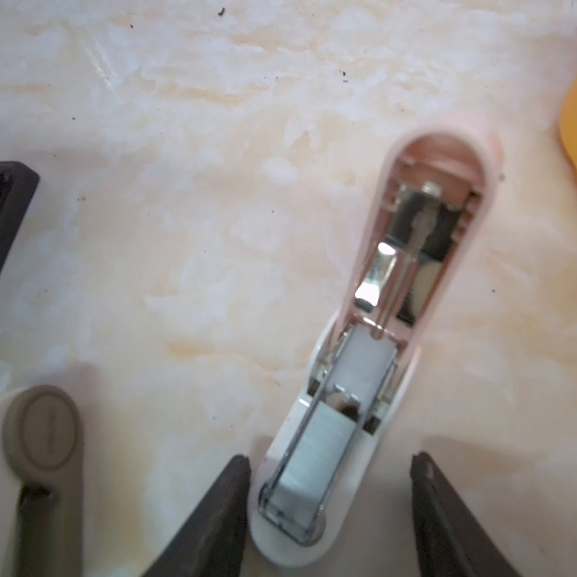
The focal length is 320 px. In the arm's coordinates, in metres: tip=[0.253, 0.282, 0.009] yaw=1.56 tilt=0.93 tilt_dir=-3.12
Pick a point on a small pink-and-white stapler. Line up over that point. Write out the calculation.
Small pink-and-white stapler: at (394, 299)
Spot straight below the gripper: (325, 473)
Gap right in the picture ≈ 0.021 m
Gap up in the picture ≈ 0.038 m
Picture right, in the arm's axes = (cos(yaw), sin(yaw)) = (cos(1.56), sin(1.56)) = (0.011, 1.000)
Picture up, in the arm's axes = (-sin(yaw), cos(yaw)) = (-1.000, 0.011)
Move = gap right × picture right + gap up × picture up = 0.021 × (0.011, 1.000) + 0.038 × (-1.000, 0.011) = (-0.038, 0.021) m
Target = tip + move = (0.253, 0.282) + (-0.038, 0.021) = (0.215, 0.303) m
Distance to move = √((-0.038)² + 0.021²) = 0.043 m
Already lined up (within 0.02 m)? 0.043 ≥ 0.02, so no
